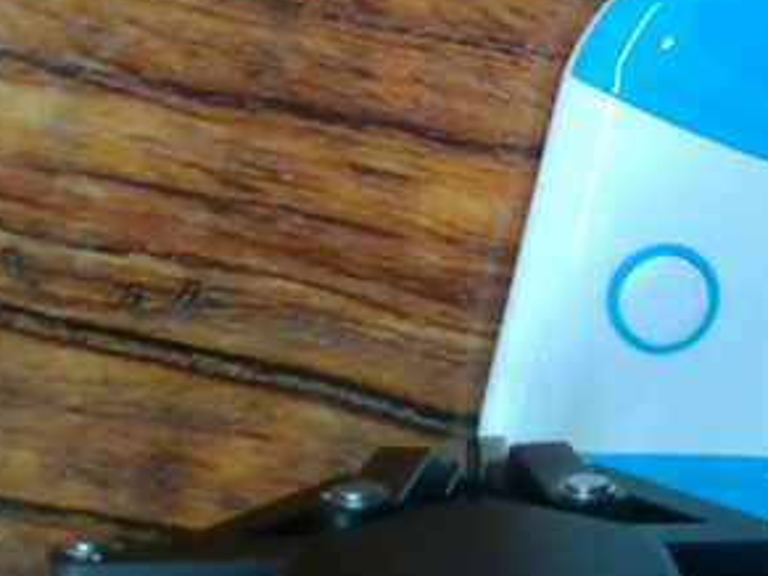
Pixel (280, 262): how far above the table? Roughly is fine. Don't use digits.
zero centimetres
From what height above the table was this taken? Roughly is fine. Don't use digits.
twenty-seven centimetres
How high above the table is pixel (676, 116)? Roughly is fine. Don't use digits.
three centimetres
